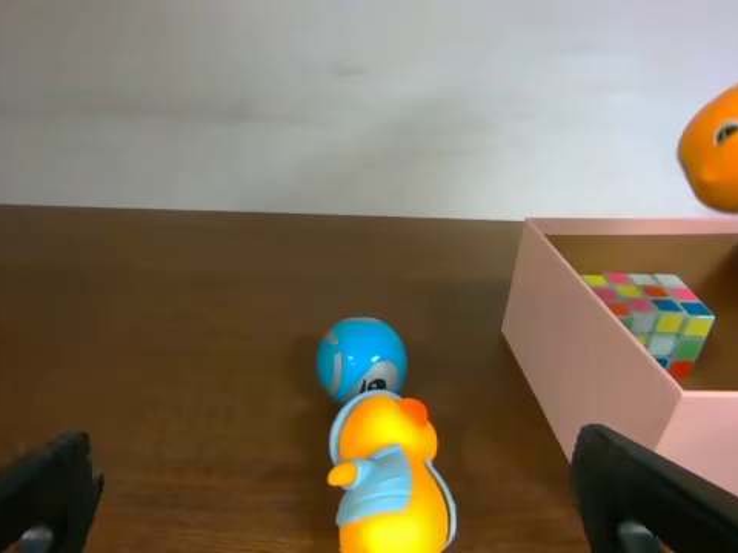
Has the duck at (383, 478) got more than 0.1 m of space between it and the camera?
Yep
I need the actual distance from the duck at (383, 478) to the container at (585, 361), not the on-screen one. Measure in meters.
0.139
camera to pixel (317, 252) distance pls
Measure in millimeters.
540
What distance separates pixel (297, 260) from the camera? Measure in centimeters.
52.4
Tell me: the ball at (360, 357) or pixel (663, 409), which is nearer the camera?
pixel (663, 409)
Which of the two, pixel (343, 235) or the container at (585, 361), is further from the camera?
pixel (343, 235)
